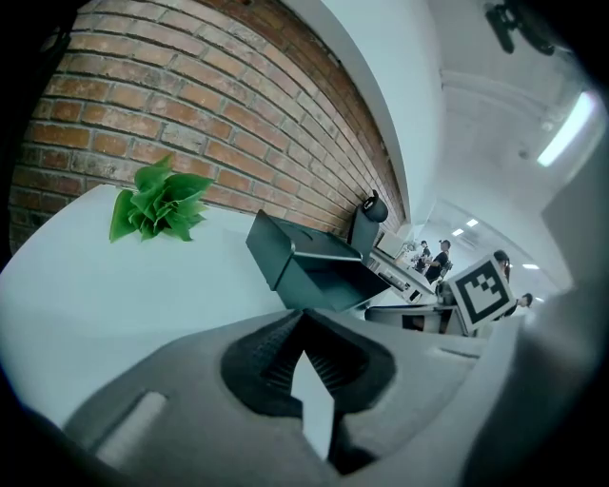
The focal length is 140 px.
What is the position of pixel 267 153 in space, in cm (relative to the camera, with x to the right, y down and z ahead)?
(-11.1, -28.1, 41.3)

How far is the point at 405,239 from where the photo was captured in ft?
7.347

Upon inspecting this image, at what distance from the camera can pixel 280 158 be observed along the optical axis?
1.468ft

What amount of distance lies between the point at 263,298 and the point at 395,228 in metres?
2.452

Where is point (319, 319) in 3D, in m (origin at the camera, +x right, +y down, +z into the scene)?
(0.011, 0.053, 0.090)

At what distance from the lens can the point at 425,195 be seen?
6.584 ft

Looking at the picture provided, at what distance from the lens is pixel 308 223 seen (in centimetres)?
71.5

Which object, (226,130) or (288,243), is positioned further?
(226,130)

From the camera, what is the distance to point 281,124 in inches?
15.00

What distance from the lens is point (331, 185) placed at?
2.221 feet

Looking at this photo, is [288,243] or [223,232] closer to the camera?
[288,243]

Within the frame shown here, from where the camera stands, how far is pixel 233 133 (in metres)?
0.320

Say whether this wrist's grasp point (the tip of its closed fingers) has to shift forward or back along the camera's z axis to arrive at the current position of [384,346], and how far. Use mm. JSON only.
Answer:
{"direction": "back", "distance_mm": 58}

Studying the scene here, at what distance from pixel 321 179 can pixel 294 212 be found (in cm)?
19.3

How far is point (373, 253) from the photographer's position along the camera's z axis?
53.36 inches

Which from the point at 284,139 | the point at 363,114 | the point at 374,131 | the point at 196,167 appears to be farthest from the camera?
the point at 374,131

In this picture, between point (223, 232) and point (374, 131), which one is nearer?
point (223, 232)

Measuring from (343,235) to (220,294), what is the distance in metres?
0.950

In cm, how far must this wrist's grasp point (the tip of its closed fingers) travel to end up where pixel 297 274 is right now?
7.3

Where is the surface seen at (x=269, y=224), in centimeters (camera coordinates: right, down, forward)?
(-5.5, -2.7, 23.7)

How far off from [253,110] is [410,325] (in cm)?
57.6

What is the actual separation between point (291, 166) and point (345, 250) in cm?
35.9

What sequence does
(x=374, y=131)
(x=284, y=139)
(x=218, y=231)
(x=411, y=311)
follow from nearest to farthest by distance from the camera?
(x=411, y=311)
(x=218, y=231)
(x=284, y=139)
(x=374, y=131)

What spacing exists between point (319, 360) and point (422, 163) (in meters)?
1.773

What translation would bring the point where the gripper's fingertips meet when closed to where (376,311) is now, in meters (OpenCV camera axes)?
(0.102, 0.052, 0.078)

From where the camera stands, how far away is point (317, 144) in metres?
0.501

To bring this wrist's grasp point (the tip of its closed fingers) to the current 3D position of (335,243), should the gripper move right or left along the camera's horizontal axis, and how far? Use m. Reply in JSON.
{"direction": "right", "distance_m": 0.080}
